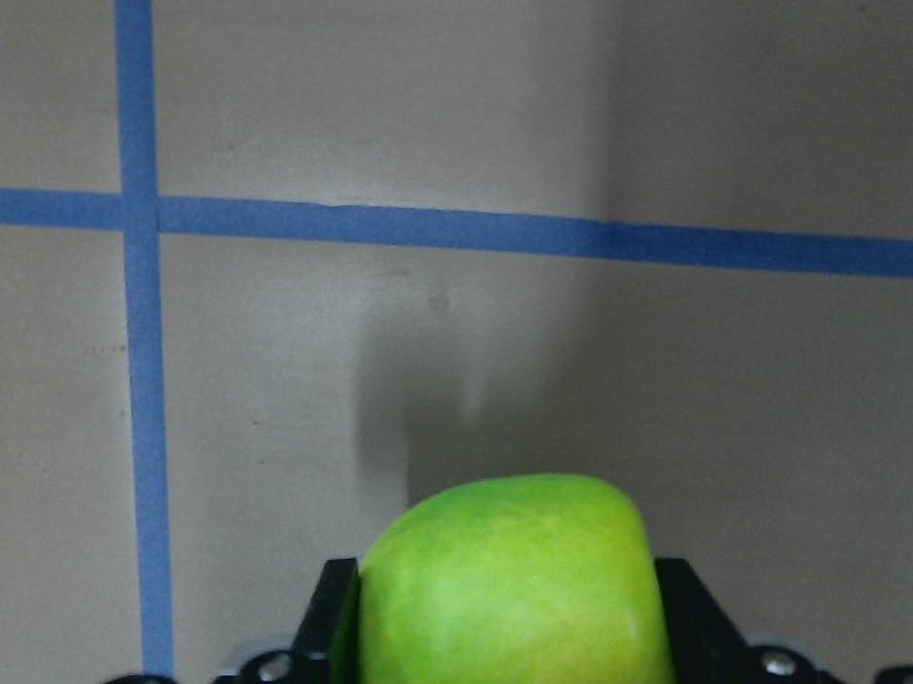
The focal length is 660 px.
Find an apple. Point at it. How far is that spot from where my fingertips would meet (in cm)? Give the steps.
Where the fingertips would meet: at (511, 581), depth ≈ 16.0 cm
Apple: at (508, 580), depth ≈ 13.5 cm
Ahead = object depth - fingertip depth = 13.5 - 16.0 = -2.5 cm
Right of the fingertips ≈ -0.2 cm
Down from the fingertips ≈ -1.0 cm
Distance = √(ahead² + right² + down²) = √((-2.5)² + (-0.2)² + (-1.0)²) = 2.7 cm
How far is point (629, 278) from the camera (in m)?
0.178
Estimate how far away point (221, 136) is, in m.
0.175
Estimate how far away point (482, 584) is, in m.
0.135
